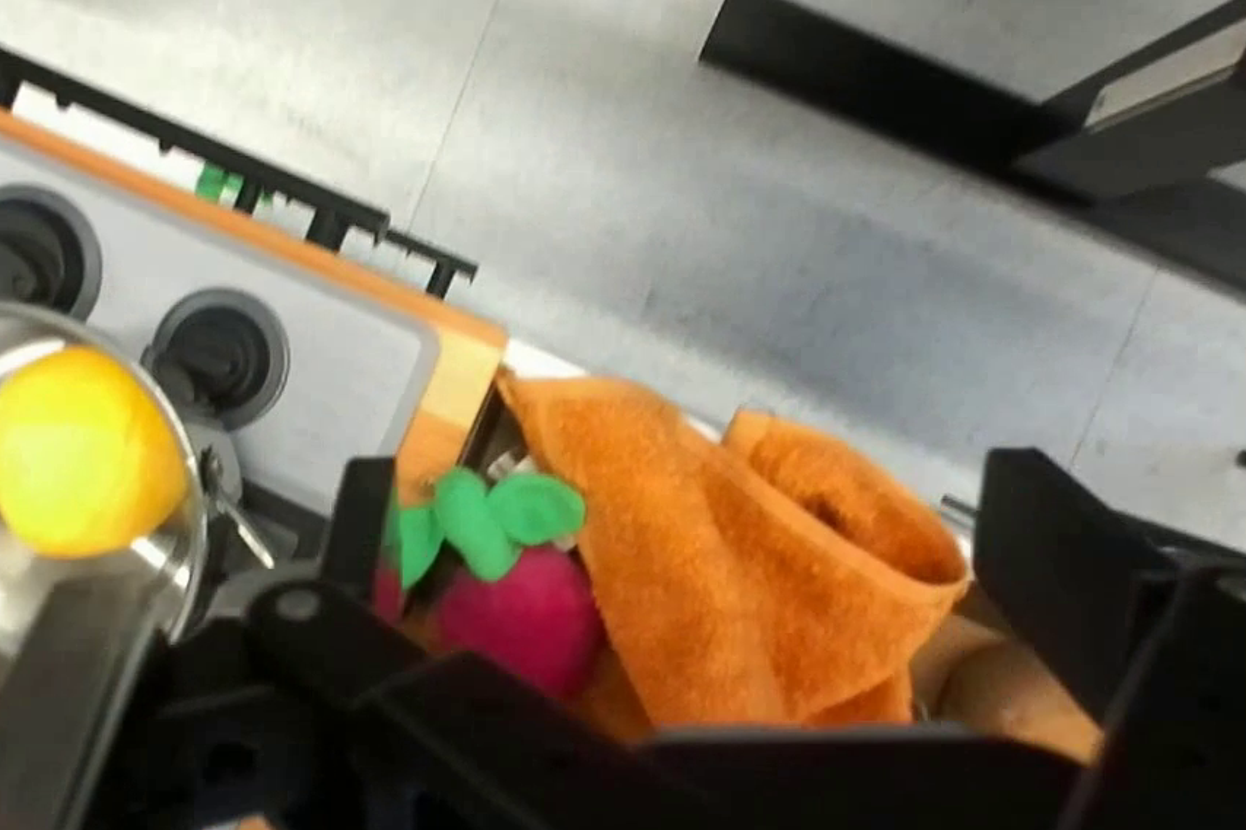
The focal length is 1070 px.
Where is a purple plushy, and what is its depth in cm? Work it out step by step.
Position in the image: (524, 617)
Opposite edges: (458, 575), (600, 646)
Span in the image = sqrt((600 - 458)^2 + (646 - 575)^2) = 159 px
Real span ≈ 5.6 cm
Depth = focal length * real span / span in the image = 1070 * 5.6 / 159 = 37.7 cm
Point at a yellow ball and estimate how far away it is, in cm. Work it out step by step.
Position in the image: (83, 460)
Opposite edges: (32, 364), (123, 546)
Span in the image = sqrt((123 - 32)^2 + (546 - 364)^2) = 203 px
Real span ≈ 5.8 cm
Depth = focal length * real span / span in the image = 1070 * 5.8 / 203 = 30.6 cm
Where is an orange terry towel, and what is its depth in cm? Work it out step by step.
Position in the image: (776, 569)
Opposite edges: (583, 556), (948, 534)
Span in the image = sqrt((948 - 583)^2 + (556 - 534)^2) = 366 px
Real span ≈ 12.9 cm
Depth = focal length * real span / span in the image = 1070 * 12.9 / 366 = 37.7 cm
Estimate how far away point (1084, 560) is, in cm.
14.2
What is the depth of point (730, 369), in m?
0.962
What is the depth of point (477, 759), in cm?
9.0
